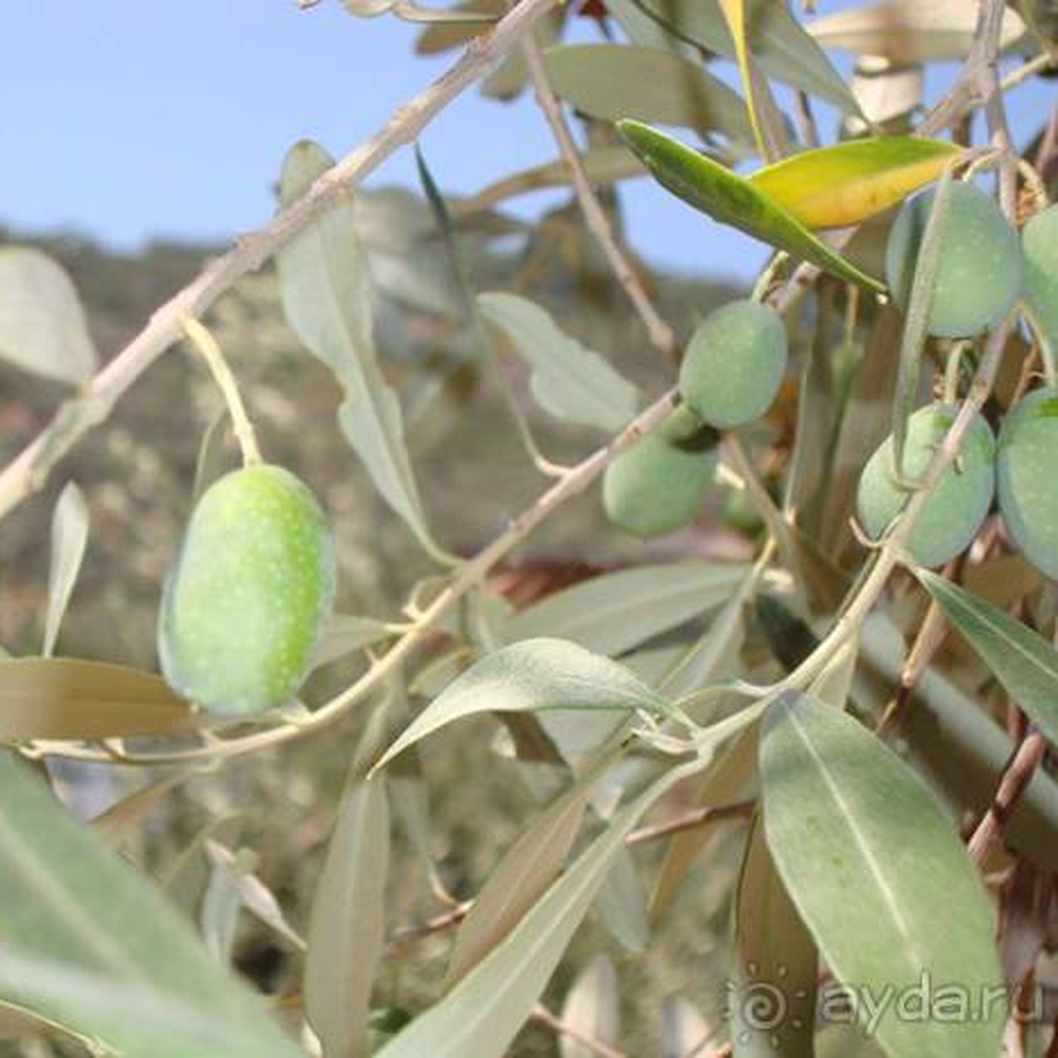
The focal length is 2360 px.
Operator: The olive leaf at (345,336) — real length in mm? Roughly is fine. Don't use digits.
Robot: forty-nine millimetres
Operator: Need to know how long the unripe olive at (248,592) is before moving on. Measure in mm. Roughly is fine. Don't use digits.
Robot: twenty-two millimetres
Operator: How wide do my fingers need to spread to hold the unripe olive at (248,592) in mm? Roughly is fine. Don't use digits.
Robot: fourteen millimetres
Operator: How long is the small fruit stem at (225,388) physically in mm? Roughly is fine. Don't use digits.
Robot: fourteen millimetres
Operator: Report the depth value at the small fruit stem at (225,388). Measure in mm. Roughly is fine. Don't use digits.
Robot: two hundred seven millimetres
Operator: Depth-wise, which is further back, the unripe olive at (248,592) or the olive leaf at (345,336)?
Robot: the olive leaf
